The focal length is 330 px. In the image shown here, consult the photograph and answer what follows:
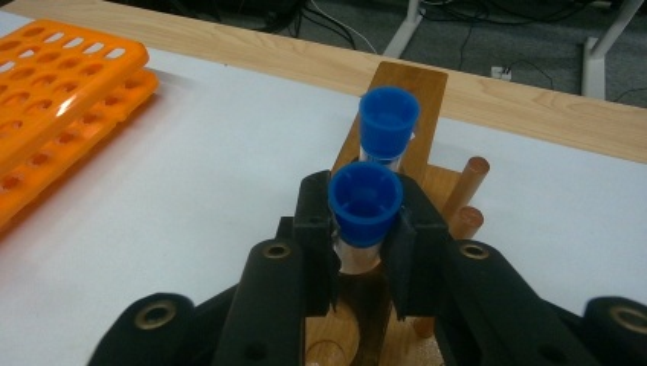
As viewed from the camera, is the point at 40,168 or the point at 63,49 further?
the point at 63,49

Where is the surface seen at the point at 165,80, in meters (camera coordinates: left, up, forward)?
(0.148, 0.096, 0.310)

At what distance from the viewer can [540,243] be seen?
0.20 metres

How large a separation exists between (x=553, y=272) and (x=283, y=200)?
6.57 inches

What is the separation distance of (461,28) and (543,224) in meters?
1.58

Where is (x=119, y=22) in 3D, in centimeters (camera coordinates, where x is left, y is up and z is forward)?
(26.1, 20.6, 42.3)

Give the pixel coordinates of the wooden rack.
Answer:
(405, 84)

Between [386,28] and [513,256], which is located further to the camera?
[386,28]

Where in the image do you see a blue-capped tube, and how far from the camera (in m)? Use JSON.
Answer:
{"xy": [363, 200], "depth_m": 0.086}

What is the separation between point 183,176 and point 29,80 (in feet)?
0.42

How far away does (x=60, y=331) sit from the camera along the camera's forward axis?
0.18 m

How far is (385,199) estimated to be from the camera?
0.08 m

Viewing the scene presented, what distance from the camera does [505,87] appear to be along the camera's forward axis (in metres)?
0.32

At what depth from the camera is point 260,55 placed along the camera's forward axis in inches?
14.43

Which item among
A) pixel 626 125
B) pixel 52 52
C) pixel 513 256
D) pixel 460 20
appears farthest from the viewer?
pixel 460 20

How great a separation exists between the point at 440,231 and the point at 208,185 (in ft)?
0.63

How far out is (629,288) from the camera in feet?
0.59

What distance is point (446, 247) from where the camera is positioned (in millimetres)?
72

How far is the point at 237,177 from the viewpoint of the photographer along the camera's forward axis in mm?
238
